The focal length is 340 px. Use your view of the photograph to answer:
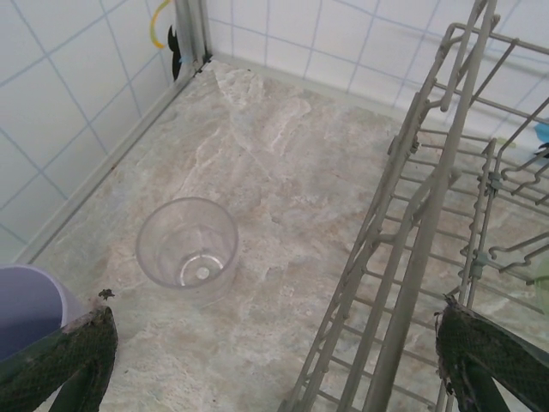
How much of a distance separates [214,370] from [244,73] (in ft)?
1.38

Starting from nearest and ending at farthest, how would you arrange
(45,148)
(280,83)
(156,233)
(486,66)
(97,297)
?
(156,233) → (97,297) → (45,148) → (486,66) → (280,83)

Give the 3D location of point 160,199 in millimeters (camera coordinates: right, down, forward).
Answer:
(-135, -10, 402)

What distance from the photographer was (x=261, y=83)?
515 mm

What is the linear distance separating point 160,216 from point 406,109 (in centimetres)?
41.0

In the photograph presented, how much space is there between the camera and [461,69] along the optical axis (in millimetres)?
216

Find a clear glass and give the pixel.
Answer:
(187, 249)

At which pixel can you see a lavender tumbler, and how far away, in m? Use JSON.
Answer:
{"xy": [30, 305], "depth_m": 0.260}

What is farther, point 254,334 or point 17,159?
point 17,159

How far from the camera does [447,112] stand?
19.36 inches

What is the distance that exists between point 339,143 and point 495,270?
239 millimetres

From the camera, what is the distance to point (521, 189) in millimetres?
417

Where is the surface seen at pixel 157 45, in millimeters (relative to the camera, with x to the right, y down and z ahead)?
(-173, -240, 497)

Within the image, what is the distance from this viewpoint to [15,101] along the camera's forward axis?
13.05 inches

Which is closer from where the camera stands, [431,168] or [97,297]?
[97,297]

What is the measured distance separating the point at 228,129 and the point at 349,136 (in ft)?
0.55

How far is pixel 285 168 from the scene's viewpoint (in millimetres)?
433

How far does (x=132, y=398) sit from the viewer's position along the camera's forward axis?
294 mm

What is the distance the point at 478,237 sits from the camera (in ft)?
1.27
